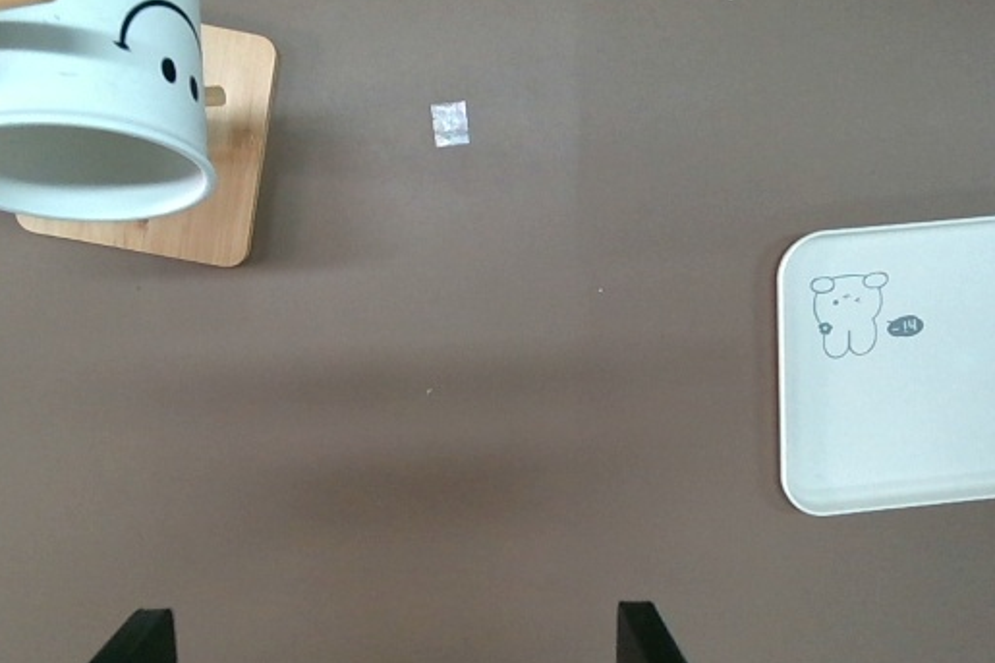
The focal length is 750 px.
(1) left or right of the jaws: the small pale scrap
Solution: right
(2) How big a vertical shift, in the tool frame, aims the gripper at the small pale scrap? Measure in cm.
Solution: 18.7 centimetres up
(3) How far forward, along the gripper's axis, is the small pale scrap from the tips of the jaws? Measure in cm.
Solution: about 38.6 centimetres
